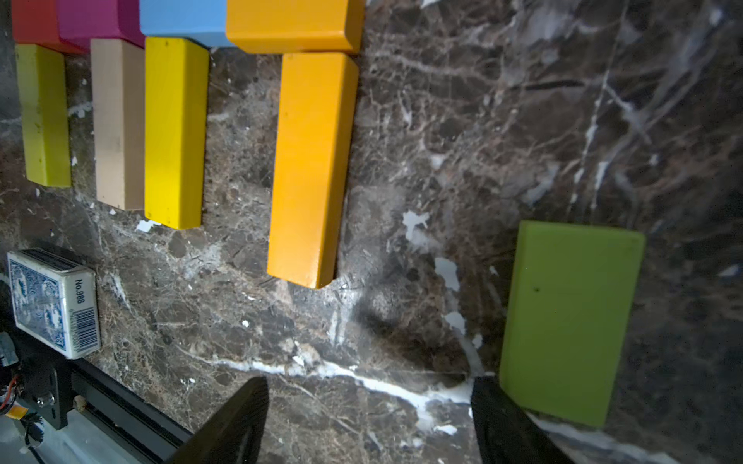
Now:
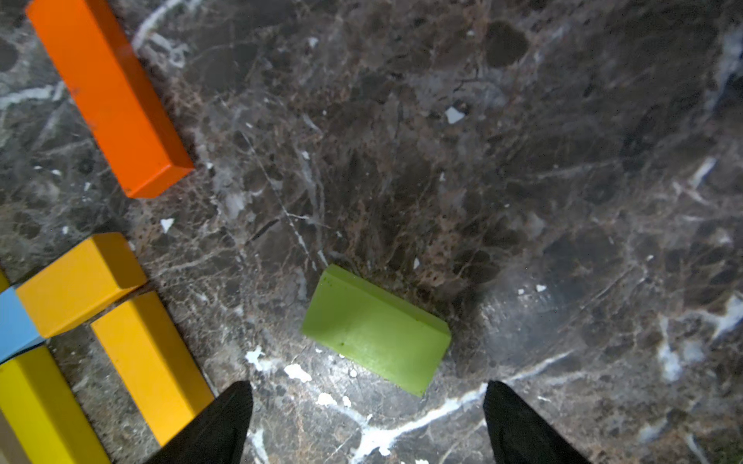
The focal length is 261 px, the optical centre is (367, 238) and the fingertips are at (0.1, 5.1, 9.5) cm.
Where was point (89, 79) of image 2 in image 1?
out of view
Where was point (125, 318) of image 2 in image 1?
[327, 72]
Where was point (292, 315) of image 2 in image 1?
[495, 211]
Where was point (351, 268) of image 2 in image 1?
[627, 212]
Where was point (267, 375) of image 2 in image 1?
[412, 250]
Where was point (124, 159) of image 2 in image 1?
out of view
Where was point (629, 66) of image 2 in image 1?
out of view
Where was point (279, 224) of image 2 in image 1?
[580, 91]
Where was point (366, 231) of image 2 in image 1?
[699, 182]
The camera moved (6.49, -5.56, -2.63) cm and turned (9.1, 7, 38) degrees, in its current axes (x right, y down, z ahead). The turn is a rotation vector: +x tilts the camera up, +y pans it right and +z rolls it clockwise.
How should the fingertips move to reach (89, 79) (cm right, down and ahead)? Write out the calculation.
In image 1: out of view, so can't triangulate
Estimated depth ≈ 11.6 cm
Right of the camera ≈ -12.4 cm
Down from the camera ≈ -6.6 cm
From the fingertips = (right, down, depth) − fingertips = (-12.4, -6.6, 11.6) − (0.1, 5.1, 9.5) = (-12.5, -11.7, 2.1) cm
If I closed now, would that point be between the fingertips? no
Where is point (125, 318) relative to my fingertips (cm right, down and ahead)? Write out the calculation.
In image 1: (327, 72)
Lens distortion: small, but non-square pixels can throw off triangulation
Estimated depth ≈ 13.0 cm
Right of the camera ≈ -12.1 cm
Down from the camera ≈ 3.7 cm
From the fingertips = (right, down, depth) − fingertips = (-12.1, 3.7, 13.0) − (0.1, 5.1, 9.5) = (-12.2, -1.4, 3.5) cm
If I closed now, would that point be between the fingertips? no
